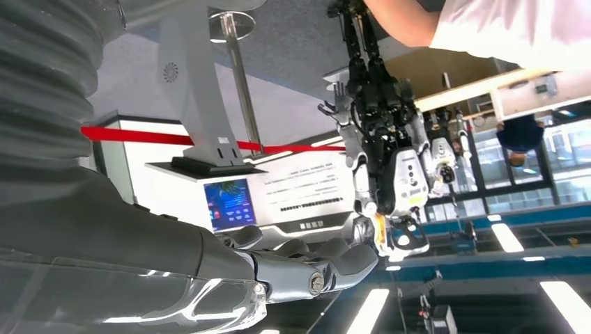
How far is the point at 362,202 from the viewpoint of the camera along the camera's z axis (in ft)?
5.874

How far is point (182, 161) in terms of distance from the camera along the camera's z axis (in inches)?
51.66

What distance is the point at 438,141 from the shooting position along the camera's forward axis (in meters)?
4.048
